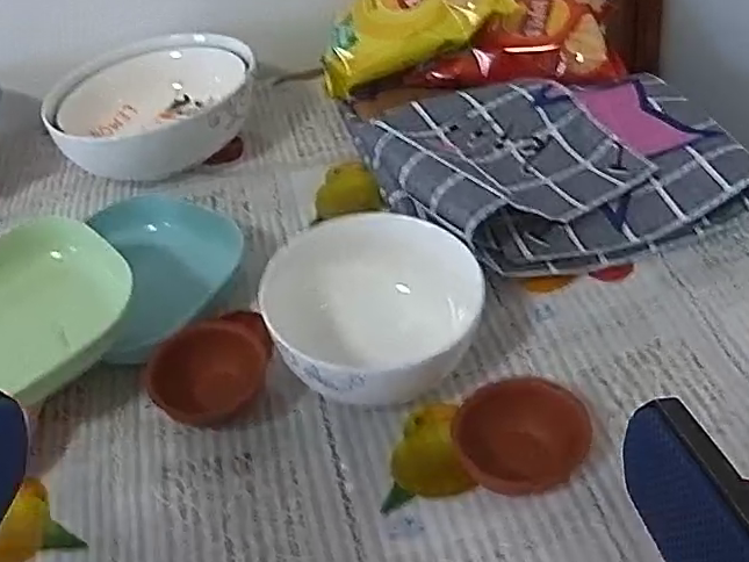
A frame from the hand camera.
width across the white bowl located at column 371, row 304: 121 mm
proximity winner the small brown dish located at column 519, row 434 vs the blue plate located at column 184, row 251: The small brown dish
